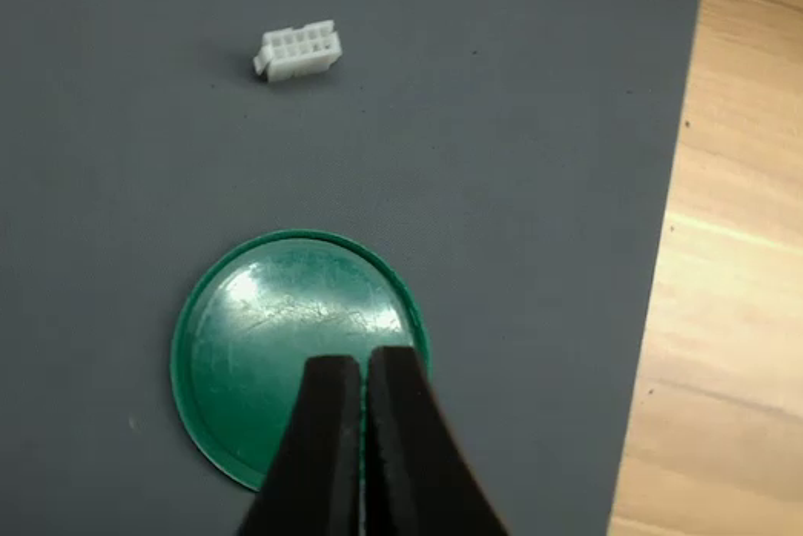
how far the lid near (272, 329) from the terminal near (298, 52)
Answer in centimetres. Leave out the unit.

9.3

